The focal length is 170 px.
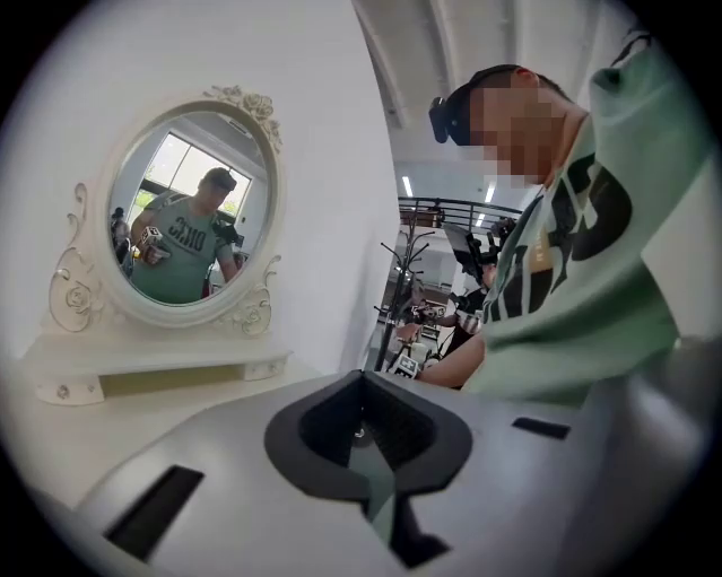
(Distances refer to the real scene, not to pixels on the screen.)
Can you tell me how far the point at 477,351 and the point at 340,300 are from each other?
2.655 ft

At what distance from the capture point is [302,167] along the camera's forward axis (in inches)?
21.96

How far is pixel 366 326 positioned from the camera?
1.62 metres

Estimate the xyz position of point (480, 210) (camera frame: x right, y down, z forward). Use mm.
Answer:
(2893, -1884, 3416)

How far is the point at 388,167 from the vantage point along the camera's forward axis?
1.29 meters

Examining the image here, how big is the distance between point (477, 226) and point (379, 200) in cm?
346.3

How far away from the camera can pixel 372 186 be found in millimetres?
1112

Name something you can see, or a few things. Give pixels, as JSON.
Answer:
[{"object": "oval mirror", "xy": [184, 215]}]

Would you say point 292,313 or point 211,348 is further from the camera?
point 292,313

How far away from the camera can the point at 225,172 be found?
1.206 ft

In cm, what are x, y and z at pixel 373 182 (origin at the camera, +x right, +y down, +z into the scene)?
(9.0, -76.8, 111.2)

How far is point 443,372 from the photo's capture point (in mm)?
455

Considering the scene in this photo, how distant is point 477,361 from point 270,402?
53.2 centimetres

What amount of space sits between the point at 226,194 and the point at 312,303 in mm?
582

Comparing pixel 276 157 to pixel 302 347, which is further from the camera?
pixel 302 347

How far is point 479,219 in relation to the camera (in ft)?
11.24

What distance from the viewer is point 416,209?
361.1 cm

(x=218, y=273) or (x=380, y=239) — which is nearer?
(x=218, y=273)
